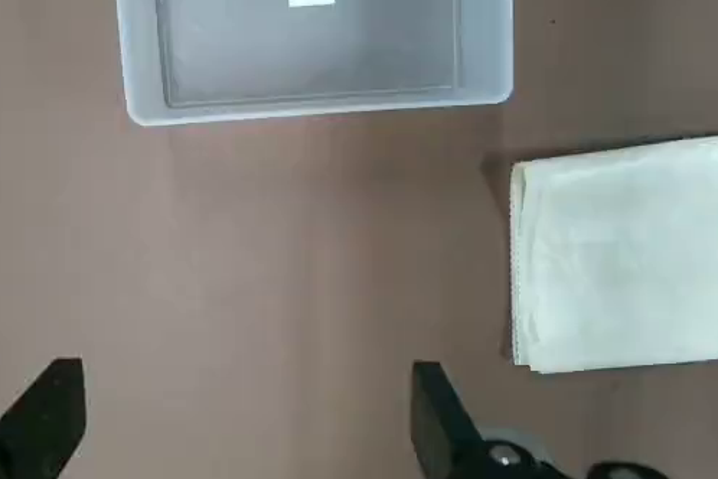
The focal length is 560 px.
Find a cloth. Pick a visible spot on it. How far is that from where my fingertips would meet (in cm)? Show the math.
Where the fingertips would meet: pixel (251, 370), depth: about 15.6 cm
Cloth: pixel (626, 237), depth: about 56.3 cm
Forward = object depth - fingertip depth = 56.3 - 15.6 = 40.7 cm
Right of the fingertips: about 35.9 cm
Down from the fingertips: about -0.1 cm
Distance = sqrt(forward^2 + right^2 + down^2) = sqrt(40.7^2 + 35.9^2 + (-0.1)^2) = 54.3 cm
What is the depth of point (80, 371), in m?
0.144
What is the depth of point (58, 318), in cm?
59.5
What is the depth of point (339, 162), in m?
0.570
